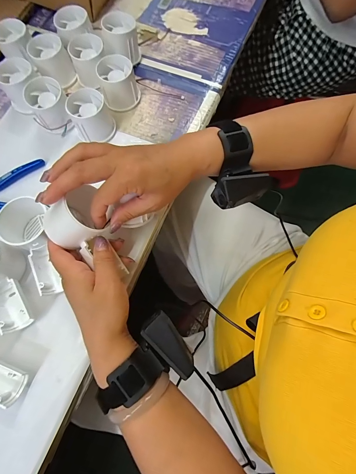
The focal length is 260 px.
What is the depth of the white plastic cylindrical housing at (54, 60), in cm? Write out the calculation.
Edges: (37, 35), (66, 88)
Actual size ~ 9.3 cm
Apparent size = sqrt((66 - 37)**2 + (88 - 35)**2) = 60 px
Depth = focal length * actual size / apparent size = 260 * 9.3 / 60 = 40.3 cm
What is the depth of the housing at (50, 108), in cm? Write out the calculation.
Edges: (34, 78), (64, 134)
Actual size ~ 9.1 cm
Apparent size = sqrt((64 - 34)**2 + (134 - 78)**2) = 64 px
Depth = focal length * actual size / apparent size = 260 * 9.1 / 64 = 37.0 cm
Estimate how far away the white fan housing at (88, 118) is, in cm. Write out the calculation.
Edges: (80, 88), (106, 142)
Actual size ~ 8.5 cm
Apparent size = sqrt((106 - 80)**2 + (142 - 88)**2) = 60 px
Depth = focal length * actual size / apparent size = 260 * 8.5 / 60 = 36.8 cm
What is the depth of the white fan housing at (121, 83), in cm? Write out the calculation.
Edges: (109, 55), (126, 111)
Actual size ~ 8.7 cm
Apparent size = sqrt((126 - 109)**2 + (111 - 55)**2) = 59 px
Depth = focal length * actual size / apparent size = 260 * 8.7 / 59 = 38.3 cm
